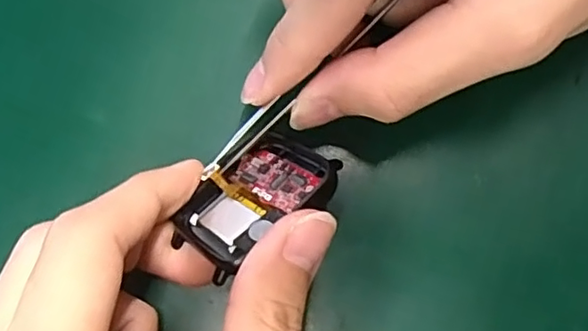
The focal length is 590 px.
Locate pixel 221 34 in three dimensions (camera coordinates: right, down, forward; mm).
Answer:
(-25, -45, 202)

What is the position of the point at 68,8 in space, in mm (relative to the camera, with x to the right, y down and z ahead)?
(-77, -54, 203)

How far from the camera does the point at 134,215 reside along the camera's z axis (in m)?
0.151

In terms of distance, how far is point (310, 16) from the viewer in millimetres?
151

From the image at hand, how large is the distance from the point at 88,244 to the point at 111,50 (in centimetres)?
8.7

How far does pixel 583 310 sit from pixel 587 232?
0.024 meters

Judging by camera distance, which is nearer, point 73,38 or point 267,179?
point 267,179

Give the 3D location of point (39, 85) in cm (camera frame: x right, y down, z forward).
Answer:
(-8.5, -2.7, 19.7)

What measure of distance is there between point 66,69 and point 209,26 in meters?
0.050

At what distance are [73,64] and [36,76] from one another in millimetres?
13

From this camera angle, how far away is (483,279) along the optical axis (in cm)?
18.6

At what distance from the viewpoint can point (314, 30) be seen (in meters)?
0.153

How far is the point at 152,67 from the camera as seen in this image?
199 mm

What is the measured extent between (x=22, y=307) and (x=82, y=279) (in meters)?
0.013

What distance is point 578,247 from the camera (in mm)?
187

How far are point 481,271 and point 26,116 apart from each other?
0.511ft

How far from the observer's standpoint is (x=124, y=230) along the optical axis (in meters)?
0.146

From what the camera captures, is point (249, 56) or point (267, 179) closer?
point (267, 179)

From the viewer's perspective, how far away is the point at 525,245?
7.40 inches

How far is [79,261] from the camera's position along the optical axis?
13.3 cm
